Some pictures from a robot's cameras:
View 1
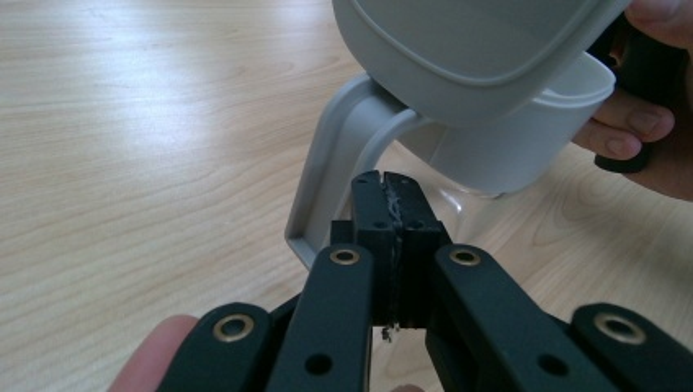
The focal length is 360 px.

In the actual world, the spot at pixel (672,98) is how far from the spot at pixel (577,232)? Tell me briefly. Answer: 0.094 meters or so.
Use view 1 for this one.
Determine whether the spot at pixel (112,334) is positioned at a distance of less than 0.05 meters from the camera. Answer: no
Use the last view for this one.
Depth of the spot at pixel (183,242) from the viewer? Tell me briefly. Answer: It's roughly 0.154 meters from the lens.
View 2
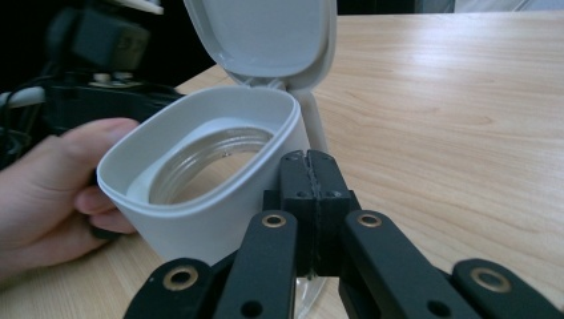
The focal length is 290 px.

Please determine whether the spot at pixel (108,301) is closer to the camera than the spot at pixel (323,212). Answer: no
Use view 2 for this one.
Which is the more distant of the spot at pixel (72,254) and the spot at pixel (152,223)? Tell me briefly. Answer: The farther one is the spot at pixel (72,254).
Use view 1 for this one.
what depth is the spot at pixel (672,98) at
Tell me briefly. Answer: It's roughly 0.171 meters from the lens.
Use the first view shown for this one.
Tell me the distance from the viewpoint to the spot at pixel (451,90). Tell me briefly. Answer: It's 0.090 meters away.
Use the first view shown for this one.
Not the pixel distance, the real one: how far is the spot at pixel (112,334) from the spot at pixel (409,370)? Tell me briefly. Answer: Straight line: 0.111 meters.
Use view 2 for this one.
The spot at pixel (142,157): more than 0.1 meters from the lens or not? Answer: yes
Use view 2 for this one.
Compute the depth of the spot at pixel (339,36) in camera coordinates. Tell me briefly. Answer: Around 0.456 meters.
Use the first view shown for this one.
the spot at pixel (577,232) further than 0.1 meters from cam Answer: yes
